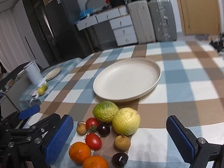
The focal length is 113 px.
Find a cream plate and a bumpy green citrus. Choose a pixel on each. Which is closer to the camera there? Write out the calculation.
Cream plate: at (127, 79), depth ≈ 33.6 cm
Bumpy green citrus: at (105, 111), depth ≈ 20.8 cm
Comparison: 20.8 < 33.6
Answer: bumpy green citrus
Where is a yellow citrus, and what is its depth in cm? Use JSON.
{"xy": [126, 123], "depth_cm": 17.5}
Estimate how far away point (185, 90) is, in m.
0.237
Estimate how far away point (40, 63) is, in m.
2.686
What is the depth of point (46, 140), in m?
0.065
